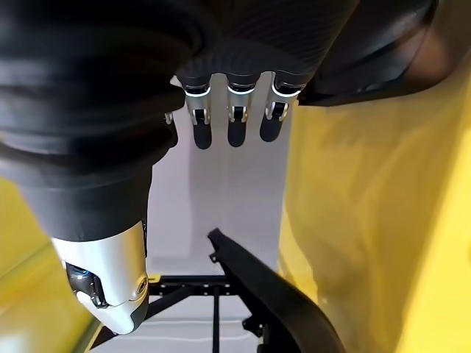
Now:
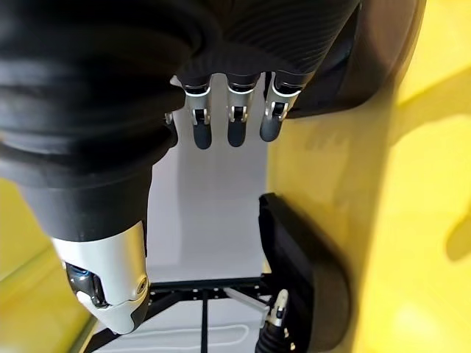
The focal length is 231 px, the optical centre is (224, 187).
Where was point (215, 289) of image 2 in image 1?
[227, 285]
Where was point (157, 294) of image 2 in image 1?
[167, 287]
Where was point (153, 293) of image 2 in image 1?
[163, 285]
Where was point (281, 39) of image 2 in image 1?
on the gripper
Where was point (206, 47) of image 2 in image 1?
on the gripper
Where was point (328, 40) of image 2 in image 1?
on the gripper
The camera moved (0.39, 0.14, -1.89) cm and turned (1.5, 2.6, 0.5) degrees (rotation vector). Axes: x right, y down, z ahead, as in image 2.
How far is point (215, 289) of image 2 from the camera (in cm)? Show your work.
Same point in image 1: (227, 285)
Lens distortion: small
Corrected for the turn = (227, 285) rotated by (-1.5, -2.6, -0.5) degrees = (217, 292)
Disparity in y = 292 − 289 = 3 px, too small to triangulate
Depth by eye ≈ 62.1 cm
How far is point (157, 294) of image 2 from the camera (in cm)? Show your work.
Same point in image 1: (167, 287)
Lens distortion: small
Corrected for the turn = (167, 287) rotated by (-1.5, -2.6, -0.5) degrees = (156, 296)
Disparity in y = 296 − 294 = 2 px, too small to triangulate
Depth by eye ≈ 61.9 cm
